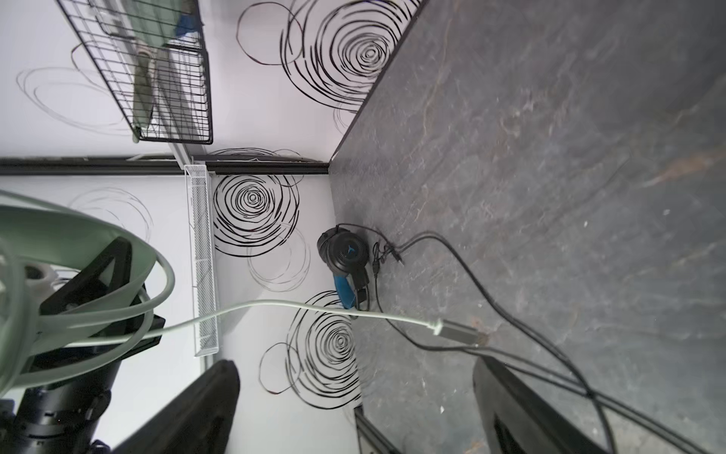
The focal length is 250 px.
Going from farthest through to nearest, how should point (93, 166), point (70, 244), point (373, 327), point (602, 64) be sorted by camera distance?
1. point (93, 166)
2. point (373, 327)
3. point (70, 244)
4. point (602, 64)

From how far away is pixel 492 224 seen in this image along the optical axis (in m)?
0.30

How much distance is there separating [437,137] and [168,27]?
1.069 feet

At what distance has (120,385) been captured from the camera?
591 millimetres

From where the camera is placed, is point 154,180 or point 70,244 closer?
point 70,244

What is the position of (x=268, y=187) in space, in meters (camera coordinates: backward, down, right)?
(-0.833, -0.118, -0.284)

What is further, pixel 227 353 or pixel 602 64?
pixel 227 353

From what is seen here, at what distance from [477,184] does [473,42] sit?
16.0cm

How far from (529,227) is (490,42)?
20.1 centimetres

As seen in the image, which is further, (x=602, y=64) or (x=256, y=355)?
(x=256, y=355)

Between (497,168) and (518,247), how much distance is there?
0.09 metres

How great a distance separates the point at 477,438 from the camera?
34.4cm

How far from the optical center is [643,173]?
0.611 feet

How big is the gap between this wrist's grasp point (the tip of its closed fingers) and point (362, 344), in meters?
0.65

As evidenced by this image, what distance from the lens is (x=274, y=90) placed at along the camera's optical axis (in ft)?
1.88

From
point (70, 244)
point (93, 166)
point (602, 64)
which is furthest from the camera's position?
point (93, 166)

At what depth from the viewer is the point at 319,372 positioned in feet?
2.48

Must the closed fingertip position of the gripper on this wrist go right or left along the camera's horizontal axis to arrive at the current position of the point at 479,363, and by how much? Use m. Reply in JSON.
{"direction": "right", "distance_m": 0.046}

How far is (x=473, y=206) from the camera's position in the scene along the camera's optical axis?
0.33 m

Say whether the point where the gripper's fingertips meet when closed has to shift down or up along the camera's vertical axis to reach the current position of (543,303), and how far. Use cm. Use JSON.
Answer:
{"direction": "down", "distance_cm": 2.3}

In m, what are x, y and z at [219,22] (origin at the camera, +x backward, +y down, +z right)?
(-0.414, -0.312, -0.221)

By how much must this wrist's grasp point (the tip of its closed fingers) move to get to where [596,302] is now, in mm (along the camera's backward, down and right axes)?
(-123, 11, 209)

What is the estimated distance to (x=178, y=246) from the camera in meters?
0.70

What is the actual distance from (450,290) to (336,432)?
62.7 cm

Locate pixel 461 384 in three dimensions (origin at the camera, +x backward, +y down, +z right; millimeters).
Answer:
(-364, 214, 154)

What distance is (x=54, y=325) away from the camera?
190mm

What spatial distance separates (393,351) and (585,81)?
1.638 ft
